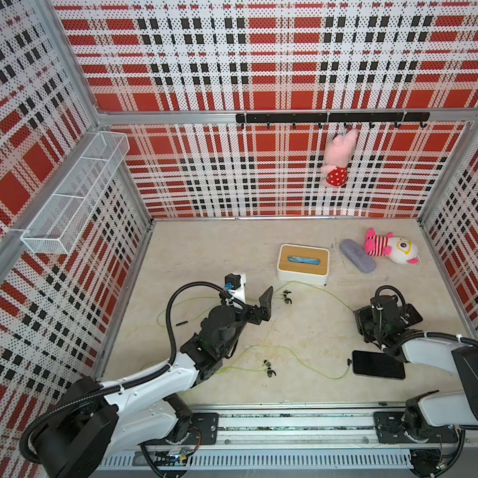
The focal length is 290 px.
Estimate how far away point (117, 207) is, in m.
1.06
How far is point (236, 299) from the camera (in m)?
0.68
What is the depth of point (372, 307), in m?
0.76
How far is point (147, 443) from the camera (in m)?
0.73
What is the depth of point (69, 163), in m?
0.78
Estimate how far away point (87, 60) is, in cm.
80.3
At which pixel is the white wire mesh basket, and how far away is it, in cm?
(53, 229), 69.4 cm
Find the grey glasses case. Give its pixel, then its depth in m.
(353, 251), 1.086 m
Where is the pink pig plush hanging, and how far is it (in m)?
(338, 151), 0.933 m
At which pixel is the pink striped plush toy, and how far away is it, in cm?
(401, 250), 102.5 cm
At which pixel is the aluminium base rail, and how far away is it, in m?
(332, 440), 0.740 m
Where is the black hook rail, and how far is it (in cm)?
(396, 117), 89.5 cm
